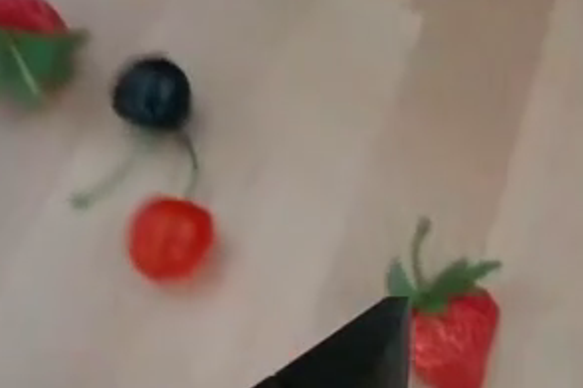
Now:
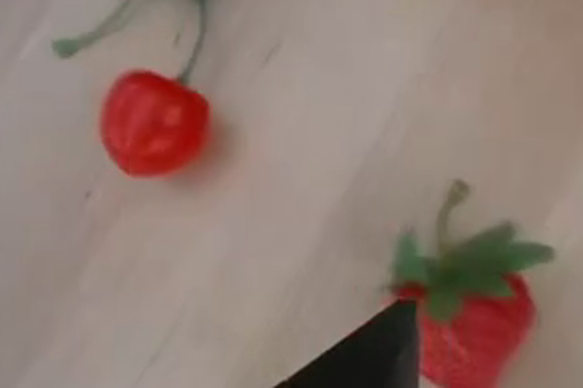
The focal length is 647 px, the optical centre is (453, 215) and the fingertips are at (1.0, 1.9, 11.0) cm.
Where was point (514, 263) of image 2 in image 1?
[476, 276]
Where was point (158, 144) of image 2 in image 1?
[175, 253]
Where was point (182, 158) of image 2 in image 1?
[193, 262]
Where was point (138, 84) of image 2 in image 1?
[158, 207]
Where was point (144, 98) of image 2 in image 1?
[163, 218]
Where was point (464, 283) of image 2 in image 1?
[440, 296]
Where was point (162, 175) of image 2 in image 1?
[178, 277]
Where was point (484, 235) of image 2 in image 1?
[446, 267]
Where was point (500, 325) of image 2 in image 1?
[479, 317]
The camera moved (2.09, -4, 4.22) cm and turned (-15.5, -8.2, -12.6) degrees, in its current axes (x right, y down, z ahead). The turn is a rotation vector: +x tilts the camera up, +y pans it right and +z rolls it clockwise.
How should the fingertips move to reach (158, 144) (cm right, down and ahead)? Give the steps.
In image 1: (175, 253)
Lens distortion: small
Corrected for the turn = (175, 253) rotated by (15.5, 8.2, 12.6) degrees = (289, 28)
Disparity in x = 289 − 158 = 131 px
Pixels from centre = 289 − 453 = -164 px
Depth = (focal length × move right − pixels from centre × move ahead) / disparity = (647 × 2.09 − (-164) × 4.22) / 131 = (1352.23 − (-692.08)) / 131 = 2044.31 / 131 = 15.6 cm
Right of the camera = (x − centre x) × depth / focal length = (158 − 453) × 15.6 / 647 = -7.1 cm
Down from the camera = (y − centre y) × depth / focal length = (144 − 215) × 15.6 / 647 = -1.7 cm
From the fingertips = (right, down, depth) − fingertips = (-7.1, -1.7, 15.6) − (1.0, 1.9, 11.0) = (-8.1, -3.6, 4.6) cm
Between the fingers? no
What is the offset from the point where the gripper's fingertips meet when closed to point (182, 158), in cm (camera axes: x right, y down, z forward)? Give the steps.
In image 1: (193, 262)
Lens distortion: small
Corrected for the turn = (193, 262) rotated by (15.5, 8.2, 12.6) degrees = (305, 41)
Disparity in x = 305 − 182 = 123 px
Pixels from centre = 305 − 453 = -148 px
Depth = (focal length × move right − pixels from centre × move ahead) / disparity = (647 × 2.09 − (-148) × 4.22) / 123 = (1352.23 − (-624.56)) / 123 = 1976.79 / 123 = 16.1 cm
Right of the camera = (x − centre x) × depth / focal length = (182 − 453) × 16.1 / 647 = -6.7 cm
Down from the camera = (y − centre y) × depth / focal length = (158 − 215) × 16.1 / 647 = -1.4 cm
From the fingertips = (right, down, depth) − fingertips = (-6.7, -1.4, 16.1) − (1.0, 1.9, 11.0) = (-7.7, -3.3, 5.1) cm
Between the fingers? no
